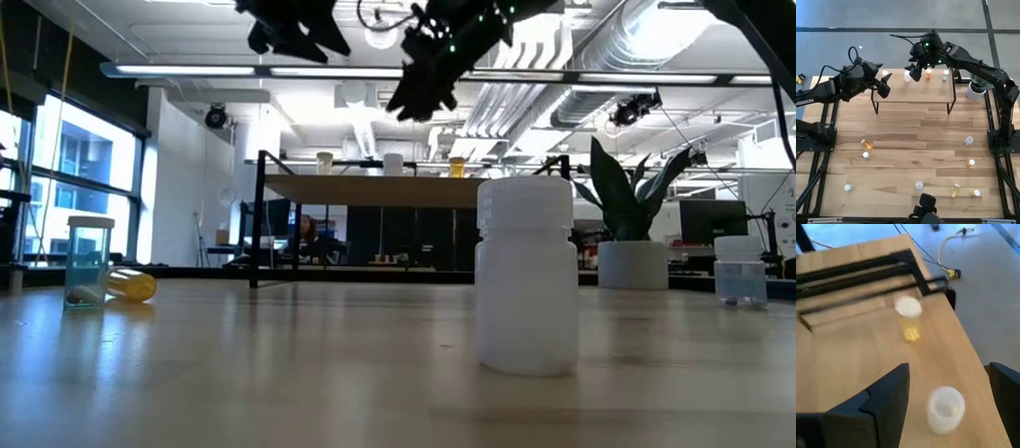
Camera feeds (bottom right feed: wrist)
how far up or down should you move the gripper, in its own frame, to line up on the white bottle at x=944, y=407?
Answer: 5.8 cm down
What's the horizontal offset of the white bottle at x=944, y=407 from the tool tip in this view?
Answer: 0.1 cm to the left
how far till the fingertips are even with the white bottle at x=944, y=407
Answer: 4.0 cm
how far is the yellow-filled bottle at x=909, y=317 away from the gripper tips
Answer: 12.2 cm
